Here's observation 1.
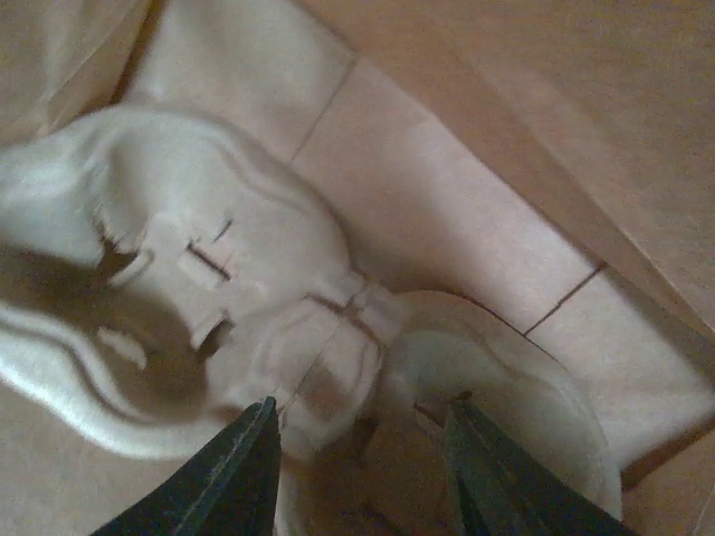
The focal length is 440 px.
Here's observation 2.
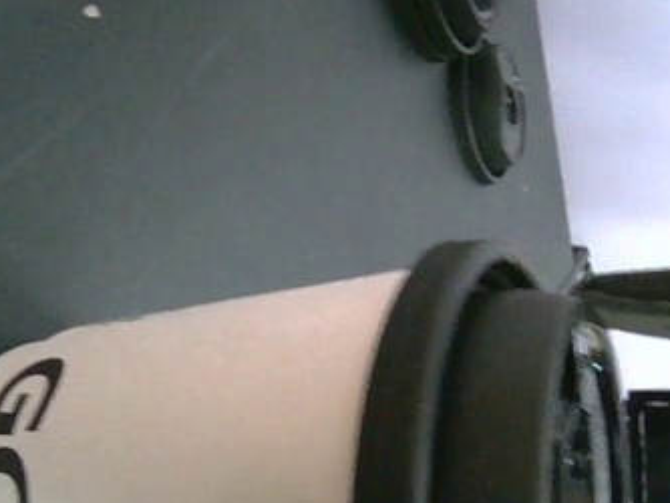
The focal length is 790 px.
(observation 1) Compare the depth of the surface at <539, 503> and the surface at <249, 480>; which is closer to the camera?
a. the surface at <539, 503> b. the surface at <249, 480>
a. the surface at <539, 503>
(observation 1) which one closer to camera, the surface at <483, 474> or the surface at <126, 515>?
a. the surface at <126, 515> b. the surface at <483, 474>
a. the surface at <126, 515>
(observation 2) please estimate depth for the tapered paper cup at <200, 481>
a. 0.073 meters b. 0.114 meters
b. 0.114 meters
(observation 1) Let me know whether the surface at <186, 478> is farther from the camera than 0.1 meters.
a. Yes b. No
b. No
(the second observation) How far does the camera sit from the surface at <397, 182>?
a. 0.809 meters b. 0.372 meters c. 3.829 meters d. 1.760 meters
b. 0.372 meters
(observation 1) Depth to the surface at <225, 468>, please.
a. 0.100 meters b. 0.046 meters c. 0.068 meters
c. 0.068 meters
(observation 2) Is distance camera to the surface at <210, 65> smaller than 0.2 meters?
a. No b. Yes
a. No
